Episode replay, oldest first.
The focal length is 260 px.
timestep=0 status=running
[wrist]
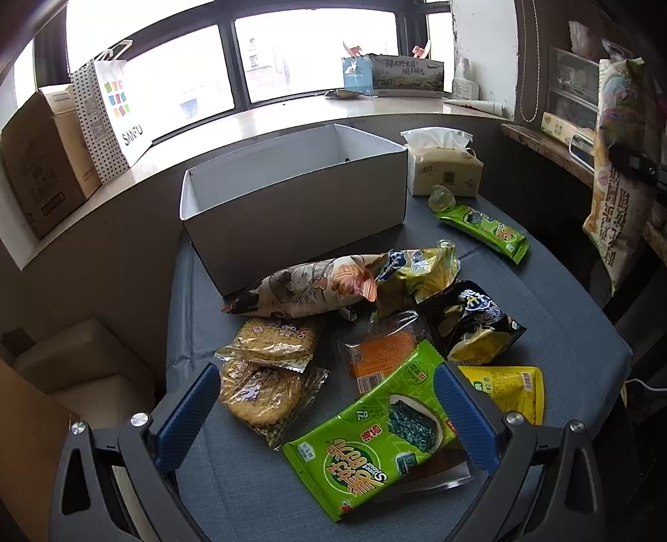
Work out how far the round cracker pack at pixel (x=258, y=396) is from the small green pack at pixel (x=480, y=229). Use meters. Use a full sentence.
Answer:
The straight-line distance between the round cracker pack at pixel (x=258, y=396) and the small green pack at pixel (x=480, y=229) is 0.361 meters.
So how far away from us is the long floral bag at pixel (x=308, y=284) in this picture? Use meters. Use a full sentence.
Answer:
Along the camera's viewing axis, the long floral bag at pixel (x=308, y=284) is 0.218 meters out.
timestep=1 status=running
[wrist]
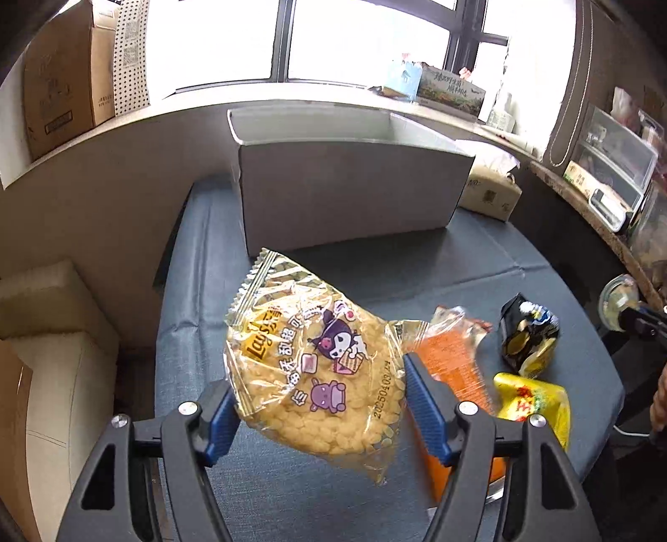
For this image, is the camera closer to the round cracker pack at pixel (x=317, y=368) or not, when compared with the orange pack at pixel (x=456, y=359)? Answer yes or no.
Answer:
yes
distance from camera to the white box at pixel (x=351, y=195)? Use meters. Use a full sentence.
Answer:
Seen from the camera, the white box at pixel (x=351, y=195) lies at a depth of 0.257 meters.
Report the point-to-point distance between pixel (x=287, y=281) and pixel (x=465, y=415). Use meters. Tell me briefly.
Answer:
The distance from pixel (x=287, y=281) to pixel (x=465, y=415) is 0.091 meters.
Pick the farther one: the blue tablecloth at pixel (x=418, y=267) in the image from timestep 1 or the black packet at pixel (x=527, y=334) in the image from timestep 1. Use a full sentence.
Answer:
Out of the blue tablecloth at pixel (x=418, y=267) in the image from timestep 1 and the black packet at pixel (x=527, y=334) in the image from timestep 1, the one further from the camera is the blue tablecloth.
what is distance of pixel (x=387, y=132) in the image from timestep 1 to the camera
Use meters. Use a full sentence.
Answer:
The estimated depth of pixel (x=387, y=132) in the image from timestep 1 from the camera is 0.422 meters.
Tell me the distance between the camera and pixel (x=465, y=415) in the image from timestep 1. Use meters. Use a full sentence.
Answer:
Pixel (x=465, y=415) in the image from timestep 1 appears at a camera distance of 0.066 meters.
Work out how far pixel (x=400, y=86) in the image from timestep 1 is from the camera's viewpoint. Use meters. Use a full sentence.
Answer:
Relative to the camera, pixel (x=400, y=86) in the image from timestep 1 sits at a depth of 0.714 meters.
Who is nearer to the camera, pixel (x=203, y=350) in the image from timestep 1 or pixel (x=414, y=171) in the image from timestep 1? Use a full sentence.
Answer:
Of pixel (x=203, y=350) in the image from timestep 1 and pixel (x=414, y=171) in the image from timestep 1, the shallower in depth is pixel (x=203, y=350) in the image from timestep 1.
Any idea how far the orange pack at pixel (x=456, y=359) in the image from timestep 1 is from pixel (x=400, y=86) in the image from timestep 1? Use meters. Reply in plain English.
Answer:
Straight-line distance, the orange pack at pixel (x=456, y=359) in the image from timestep 1 to pixel (x=400, y=86) in the image from timestep 1: 0.911 meters.
